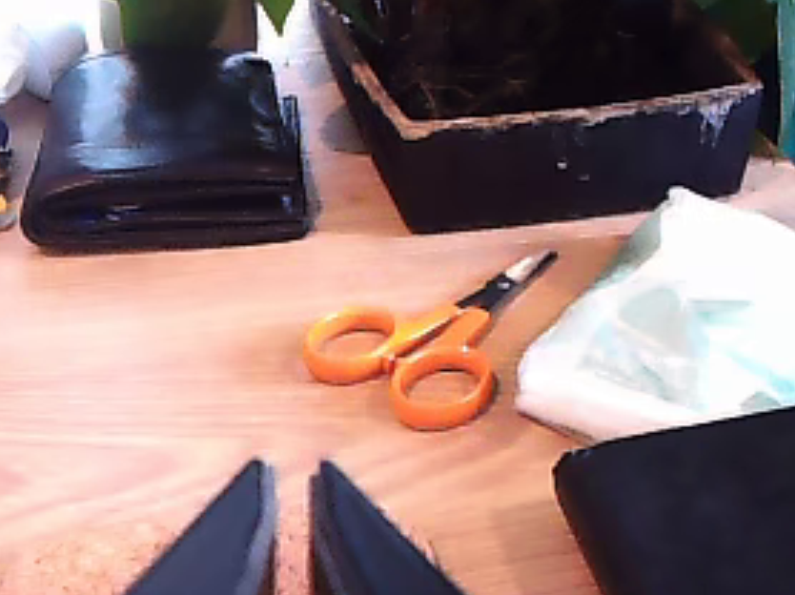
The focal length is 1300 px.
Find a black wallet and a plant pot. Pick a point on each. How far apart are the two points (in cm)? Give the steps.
Black wallet: at (173, 147), depth ≈ 43.9 cm
Plant pot: at (584, 161), depth ≈ 42.1 cm
Offset across the image ≈ 13.5 cm
Depth offset = 43.9 - 42.1 = 1.8 cm
Distance = √(offset across the image² + depth offset²) = √(13.5² + 1.8²) = 13.6 cm
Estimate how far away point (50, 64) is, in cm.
52.1
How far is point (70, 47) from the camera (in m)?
0.53
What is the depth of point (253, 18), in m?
0.54
